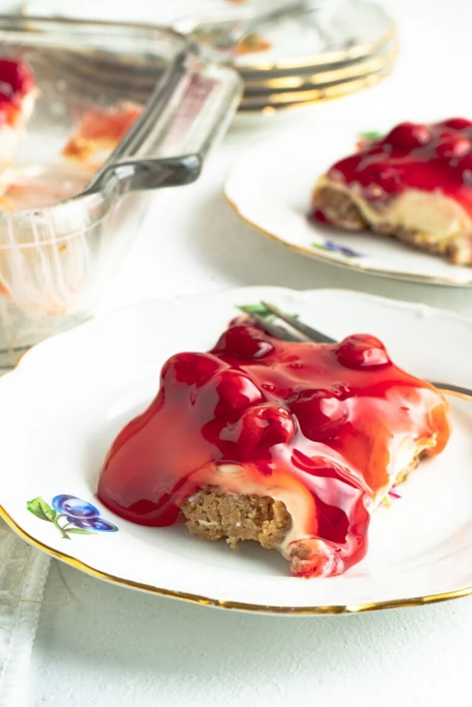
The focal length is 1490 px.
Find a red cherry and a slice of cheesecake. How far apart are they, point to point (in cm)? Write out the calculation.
Red cherry: at (262, 429), depth ≈ 42.1 cm
Slice of cheesecake: at (276, 446), depth ≈ 42.2 cm
Gap in the image plane ≈ 0.6 cm
Depth gap = 42.2 − 42.1 = 0.1 cm
Total distance = √(gap in the image plane² + depth gap²) = √(0.6² + 0.1²) = 0.6 cm
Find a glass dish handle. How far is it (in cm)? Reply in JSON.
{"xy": [174, 130], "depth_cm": 58.1}
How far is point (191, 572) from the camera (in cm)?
40.8
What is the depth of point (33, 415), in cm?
47.1
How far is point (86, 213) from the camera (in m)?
0.520
